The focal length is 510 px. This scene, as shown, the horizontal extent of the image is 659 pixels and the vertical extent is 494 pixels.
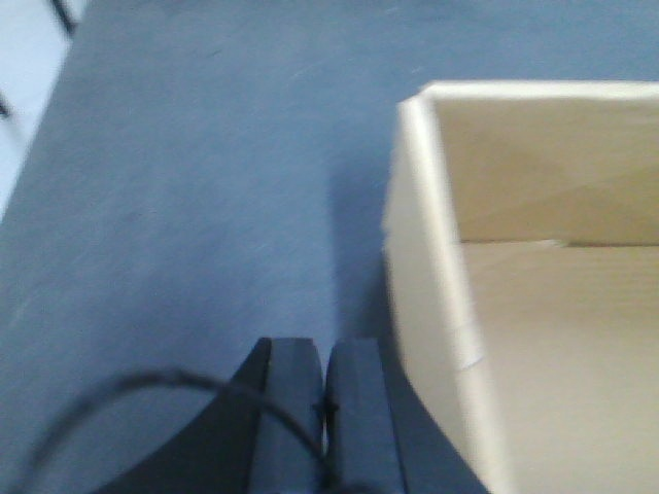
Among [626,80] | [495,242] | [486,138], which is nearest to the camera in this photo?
[486,138]

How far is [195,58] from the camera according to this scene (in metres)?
0.676

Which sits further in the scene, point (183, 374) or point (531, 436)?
point (531, 436)

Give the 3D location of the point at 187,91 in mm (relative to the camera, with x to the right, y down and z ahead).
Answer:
(-163, -167, 642)

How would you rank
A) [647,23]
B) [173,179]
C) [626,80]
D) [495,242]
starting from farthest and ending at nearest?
[647,23], [626,80], [173,179], [495,242]

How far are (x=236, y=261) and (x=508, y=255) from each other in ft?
0.881

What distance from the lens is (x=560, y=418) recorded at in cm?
41.9

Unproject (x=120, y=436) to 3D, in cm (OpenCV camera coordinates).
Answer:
(-16.0, 17.3, 41.6)

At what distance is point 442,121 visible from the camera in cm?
36.3

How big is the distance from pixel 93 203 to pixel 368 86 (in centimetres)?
35.5

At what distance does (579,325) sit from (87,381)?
1.436 feet

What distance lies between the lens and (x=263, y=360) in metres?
0.101

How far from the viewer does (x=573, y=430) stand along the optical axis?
1.357ft

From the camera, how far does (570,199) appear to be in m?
0.441

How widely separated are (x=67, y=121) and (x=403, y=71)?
16.60 inches

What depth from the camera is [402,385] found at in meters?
0.095

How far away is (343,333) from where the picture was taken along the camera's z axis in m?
0.466

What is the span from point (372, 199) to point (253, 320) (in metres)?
0.184

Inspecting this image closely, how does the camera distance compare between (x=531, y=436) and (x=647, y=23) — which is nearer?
(x=531, y=436)

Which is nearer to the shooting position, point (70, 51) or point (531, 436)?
point (531, 436)

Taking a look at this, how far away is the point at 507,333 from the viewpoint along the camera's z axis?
45.9 centimetres

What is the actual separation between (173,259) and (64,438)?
17.8 cm

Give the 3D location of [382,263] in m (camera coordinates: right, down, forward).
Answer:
(0.065, 0.040, 0.505)
